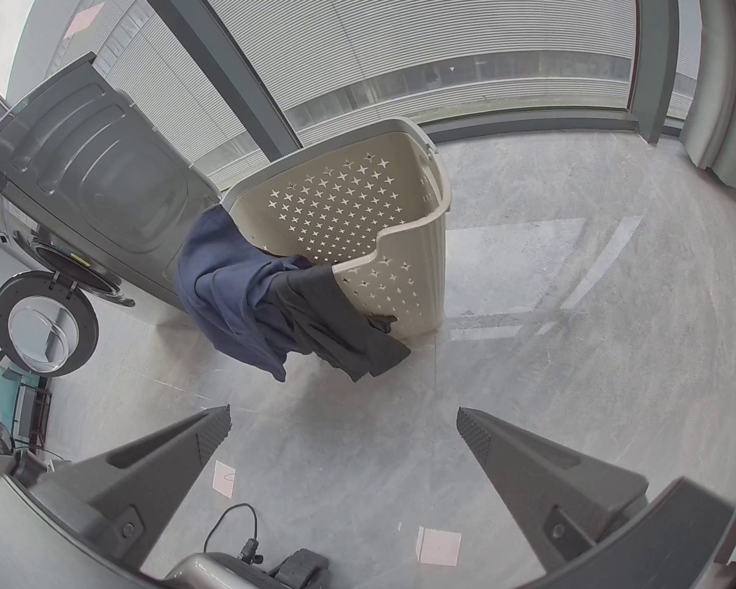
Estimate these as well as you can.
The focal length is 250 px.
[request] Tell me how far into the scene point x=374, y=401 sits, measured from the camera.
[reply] Roughly 503mm
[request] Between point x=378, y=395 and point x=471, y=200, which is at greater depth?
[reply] Point x=471, y=200
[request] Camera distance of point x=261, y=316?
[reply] Roughly 301mm
